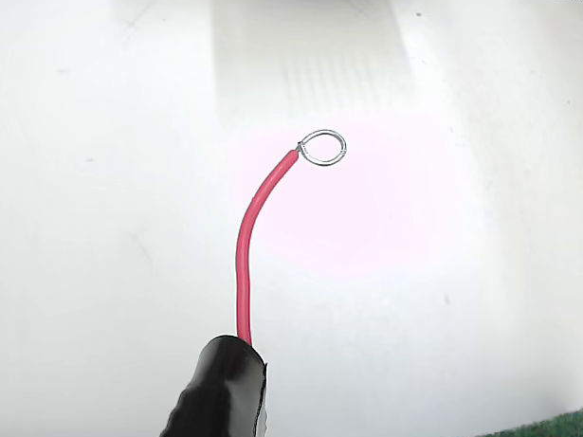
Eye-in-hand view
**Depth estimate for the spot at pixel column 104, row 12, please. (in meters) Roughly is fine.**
0.31 meters

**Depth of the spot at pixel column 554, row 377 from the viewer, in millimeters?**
229 millimeters

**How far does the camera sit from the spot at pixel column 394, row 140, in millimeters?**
273 millimeters

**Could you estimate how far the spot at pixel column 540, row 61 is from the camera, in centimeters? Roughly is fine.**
30 centimeters

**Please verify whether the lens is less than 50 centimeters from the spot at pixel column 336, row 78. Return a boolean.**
True

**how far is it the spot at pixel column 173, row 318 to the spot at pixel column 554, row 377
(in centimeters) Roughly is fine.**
15 centimeters

